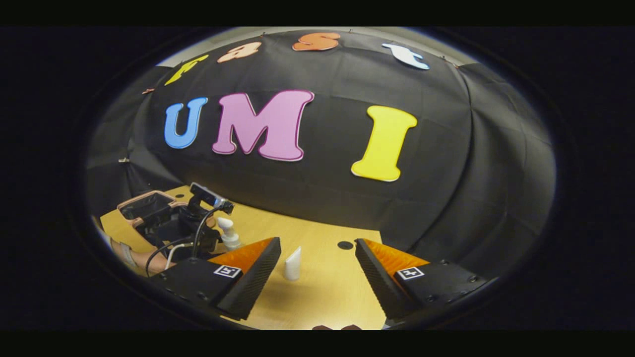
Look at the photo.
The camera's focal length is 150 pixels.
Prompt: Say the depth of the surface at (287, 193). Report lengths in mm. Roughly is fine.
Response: 541

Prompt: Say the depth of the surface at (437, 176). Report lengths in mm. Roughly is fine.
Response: 412

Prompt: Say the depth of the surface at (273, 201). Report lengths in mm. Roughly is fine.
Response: 575

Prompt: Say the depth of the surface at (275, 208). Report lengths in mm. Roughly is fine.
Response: 592

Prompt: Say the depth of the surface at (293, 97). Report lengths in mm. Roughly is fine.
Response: 365

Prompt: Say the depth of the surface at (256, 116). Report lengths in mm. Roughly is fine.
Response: 402

